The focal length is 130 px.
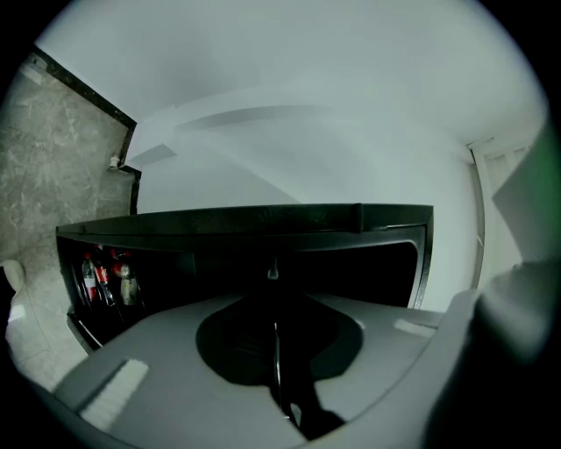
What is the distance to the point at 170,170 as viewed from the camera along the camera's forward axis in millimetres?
494

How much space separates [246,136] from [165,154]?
0.432 m

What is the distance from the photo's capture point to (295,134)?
19.24 inches

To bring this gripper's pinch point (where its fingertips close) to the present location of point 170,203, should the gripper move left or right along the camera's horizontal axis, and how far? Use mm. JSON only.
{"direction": "left", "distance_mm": 498}

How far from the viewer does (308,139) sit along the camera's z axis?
1.603ft

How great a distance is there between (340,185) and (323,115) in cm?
33.4

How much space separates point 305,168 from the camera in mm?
494

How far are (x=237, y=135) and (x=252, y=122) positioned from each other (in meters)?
0.089

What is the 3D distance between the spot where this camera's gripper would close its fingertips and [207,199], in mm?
509

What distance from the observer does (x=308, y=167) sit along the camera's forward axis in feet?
1.619

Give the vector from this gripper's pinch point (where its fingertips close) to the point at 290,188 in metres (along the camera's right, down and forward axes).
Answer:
(0.034, -0.186, 0.384)

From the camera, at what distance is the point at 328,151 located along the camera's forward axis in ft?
1.603

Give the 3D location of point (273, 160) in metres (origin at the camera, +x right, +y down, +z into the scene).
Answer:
(-0.023, -0.245, 0.494)

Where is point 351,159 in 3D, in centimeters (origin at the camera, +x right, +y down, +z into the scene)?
(30.6, -27.0, 48.9)

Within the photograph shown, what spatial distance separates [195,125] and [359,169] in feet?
2.562

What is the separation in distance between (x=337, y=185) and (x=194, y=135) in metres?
0.687

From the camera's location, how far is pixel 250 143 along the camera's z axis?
19.33 inches

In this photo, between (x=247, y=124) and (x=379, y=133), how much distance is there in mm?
626

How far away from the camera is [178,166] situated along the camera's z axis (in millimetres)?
494

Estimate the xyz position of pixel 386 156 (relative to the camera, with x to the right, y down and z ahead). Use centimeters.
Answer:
(50.2, -31.3, 48.6)

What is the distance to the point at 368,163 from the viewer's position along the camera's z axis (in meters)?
0.489
